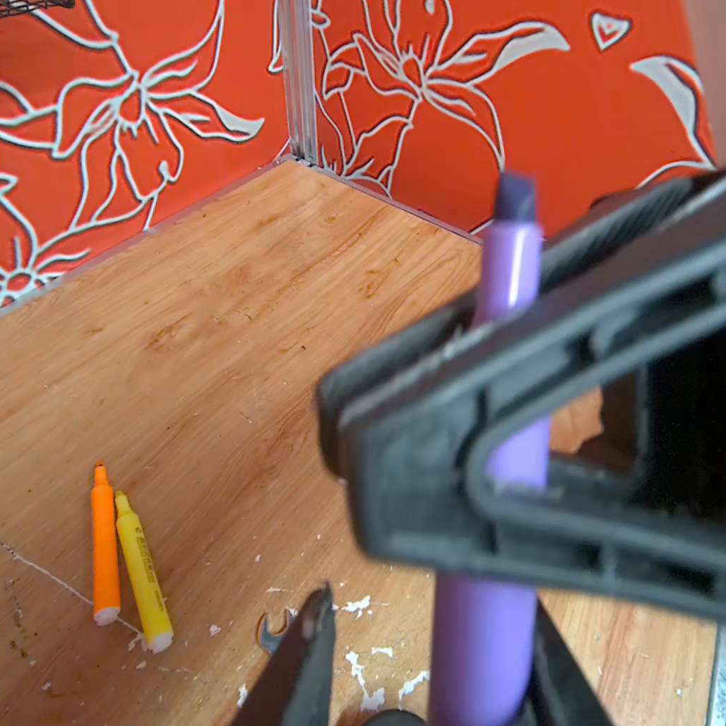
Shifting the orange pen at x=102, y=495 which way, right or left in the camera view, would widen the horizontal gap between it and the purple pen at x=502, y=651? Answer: Left
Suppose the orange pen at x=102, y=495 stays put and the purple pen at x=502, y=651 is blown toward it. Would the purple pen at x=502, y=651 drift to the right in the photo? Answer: No
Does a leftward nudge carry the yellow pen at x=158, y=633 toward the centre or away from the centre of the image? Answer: Away from the centre
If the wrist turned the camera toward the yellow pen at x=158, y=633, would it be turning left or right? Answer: Left
